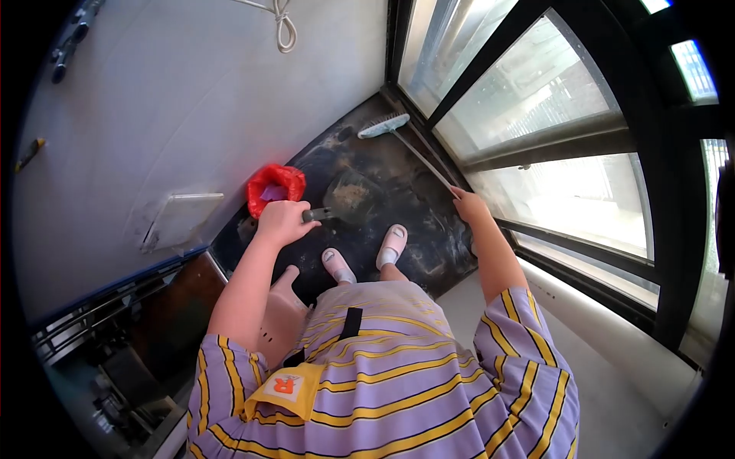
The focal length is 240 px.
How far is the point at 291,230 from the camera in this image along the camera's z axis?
0.454 m

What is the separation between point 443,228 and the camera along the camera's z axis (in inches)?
52.94

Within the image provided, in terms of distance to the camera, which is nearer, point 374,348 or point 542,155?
point 374,348

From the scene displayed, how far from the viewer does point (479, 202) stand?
535mm

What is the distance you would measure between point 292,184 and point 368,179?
0.428m

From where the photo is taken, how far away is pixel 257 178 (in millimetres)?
1033

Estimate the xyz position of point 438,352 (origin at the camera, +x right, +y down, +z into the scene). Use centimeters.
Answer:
(8.5, 17.7, 27.0)

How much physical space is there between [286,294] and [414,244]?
767 mm

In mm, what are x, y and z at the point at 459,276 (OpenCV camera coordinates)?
(531, 354, 1384)

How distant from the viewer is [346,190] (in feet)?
4.228

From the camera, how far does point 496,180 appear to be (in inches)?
39.06

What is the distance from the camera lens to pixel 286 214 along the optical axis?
44.5 centimetres

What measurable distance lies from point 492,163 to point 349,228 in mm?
857

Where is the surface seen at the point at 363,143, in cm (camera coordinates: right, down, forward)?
(-6.1, -42.6, 128.0)

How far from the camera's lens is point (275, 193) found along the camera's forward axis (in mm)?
1210

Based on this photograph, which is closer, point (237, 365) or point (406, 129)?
point (237, 365)

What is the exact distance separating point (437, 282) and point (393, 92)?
1112 millimetres

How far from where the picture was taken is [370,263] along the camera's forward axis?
136.2 cm

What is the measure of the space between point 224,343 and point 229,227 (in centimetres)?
133.3

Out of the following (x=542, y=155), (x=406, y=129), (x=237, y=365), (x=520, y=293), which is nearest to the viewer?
(x=237, y=365)

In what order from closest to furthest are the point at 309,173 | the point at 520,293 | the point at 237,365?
the point at 237,365, the point at 520,293, the point at 309,173

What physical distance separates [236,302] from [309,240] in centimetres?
112.6
